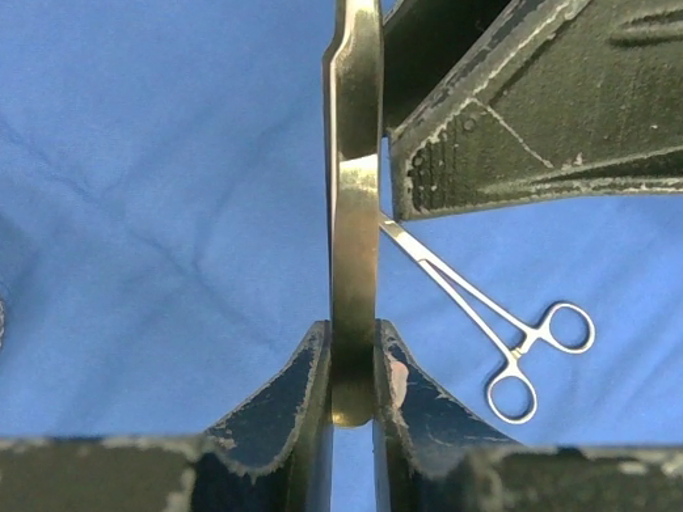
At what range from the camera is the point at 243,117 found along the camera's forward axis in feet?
0.889

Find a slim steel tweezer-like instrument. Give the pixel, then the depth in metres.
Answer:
(355,197), 0.106 metres

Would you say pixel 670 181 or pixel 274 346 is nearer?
pixel 670 181

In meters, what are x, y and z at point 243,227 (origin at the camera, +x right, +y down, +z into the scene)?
(-0.046, -0.014, 0.271)

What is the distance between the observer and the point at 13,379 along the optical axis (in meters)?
0.259

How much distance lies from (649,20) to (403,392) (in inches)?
2.55

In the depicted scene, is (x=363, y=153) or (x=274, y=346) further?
(x=274, y=346)

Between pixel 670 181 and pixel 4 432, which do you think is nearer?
pixel 670 181

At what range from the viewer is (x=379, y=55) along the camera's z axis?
96 millimetres

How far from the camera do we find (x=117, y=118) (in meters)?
0.265

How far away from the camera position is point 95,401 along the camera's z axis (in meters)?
0.263

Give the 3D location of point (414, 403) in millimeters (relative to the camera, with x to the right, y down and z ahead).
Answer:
(12, 24, 90)

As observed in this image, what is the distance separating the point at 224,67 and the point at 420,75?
19.0 centimetres

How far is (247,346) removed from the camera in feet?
0.888

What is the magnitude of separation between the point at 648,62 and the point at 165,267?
230 mm

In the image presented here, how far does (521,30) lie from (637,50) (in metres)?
0.017

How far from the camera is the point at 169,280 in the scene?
0.876ft

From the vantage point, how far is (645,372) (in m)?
0.293
